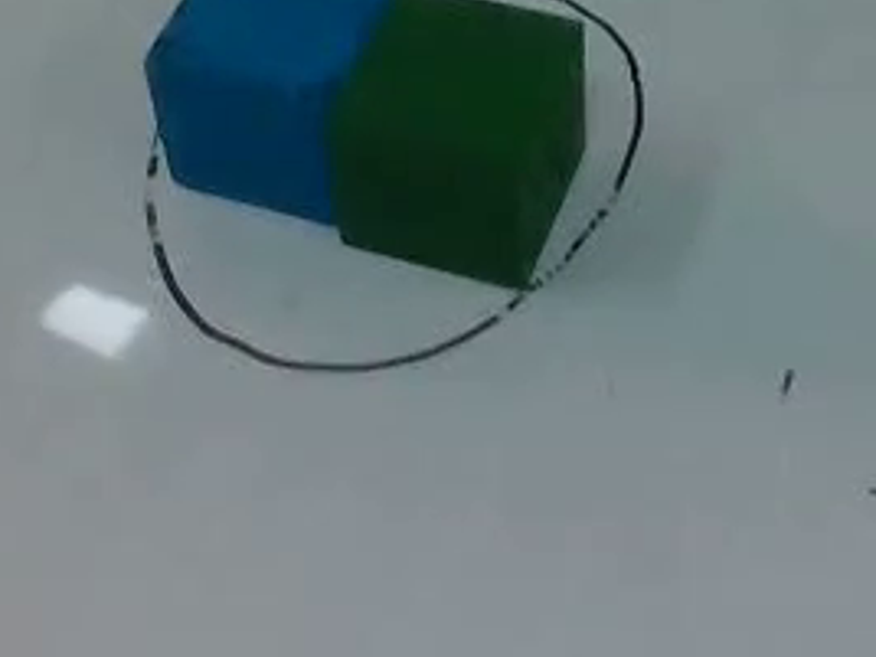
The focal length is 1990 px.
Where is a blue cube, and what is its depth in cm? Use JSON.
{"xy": [269, 27], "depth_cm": 47.8}
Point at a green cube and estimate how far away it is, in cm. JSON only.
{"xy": [459, 112], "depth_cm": 45.8}
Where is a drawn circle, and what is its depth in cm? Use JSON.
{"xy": [155, 174], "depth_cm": 51.4}
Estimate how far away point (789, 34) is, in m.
0.544
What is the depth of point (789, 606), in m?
0.422
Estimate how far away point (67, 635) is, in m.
0.422
